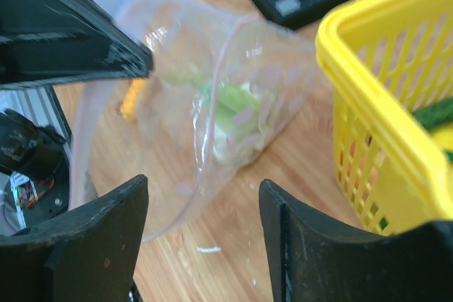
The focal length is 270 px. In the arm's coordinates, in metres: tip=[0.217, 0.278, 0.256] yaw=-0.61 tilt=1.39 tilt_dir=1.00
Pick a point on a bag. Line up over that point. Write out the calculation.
Bag: pixel (178, 141)
Going straight down, the gripper lands at: (252, 250)
Gap right in the image ≈ -0.113 m
Gap up in the image ≈ 0.181 m
Image right, in the arm's axes = (cos(yaw), sin(yaw)) = (cos(-0.61), sin(-0.61)) = (0.820, -0.573)
Image up, in the arm's axes = (-sin(yaw), cos(yaw)) = (0.573, 0.820)
Move = gap right × image right + gap up × image up = -0.113 × (0.820, -0.573) + 0.181 × (0.573, 0.820) = (0.011, 0.213) m
Target = tip + move = (0.217, 0.278) + (0.011, 0.213) = (0.228, 0.491) m
Length of the move = √(0.011² + 0.213²) = 0.213 m
Lined up before the move (within 0.02 m)? 0.213 ≥ 0.02, so no
